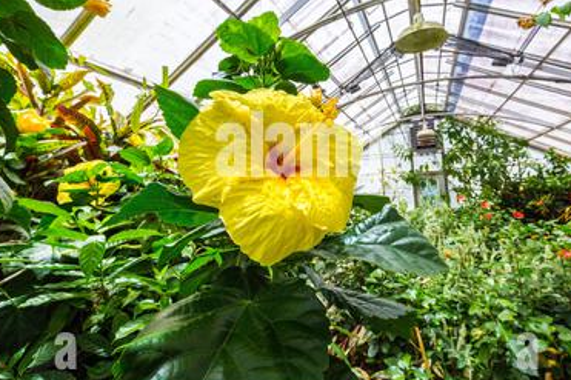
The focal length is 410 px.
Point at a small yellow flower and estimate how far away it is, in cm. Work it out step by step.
Location: (283, 177)
Endpoints: (199, 114), (342, 230)
Apparent span = √((342 - 199)² + (230 - 114)²) = 184 px
True span ≈ 14.8 cm
Depth = focal length · true span / apparent span = 410 · 14.8 / 184 = 33.0 cm
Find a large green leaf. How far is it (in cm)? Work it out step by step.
Location: (234, 337)
Endpoints: (123, 354), (327, 322)
Apparent span = √((327 - 123)² + (354 - 322)²) = 206 px
True span ≈ 15.5 cm
Depth = focal length · true span / apparent span = 410 · 15.5 / 206 = 30.8 cm
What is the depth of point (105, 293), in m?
0.438
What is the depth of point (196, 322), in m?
0.318
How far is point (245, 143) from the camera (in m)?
0.339
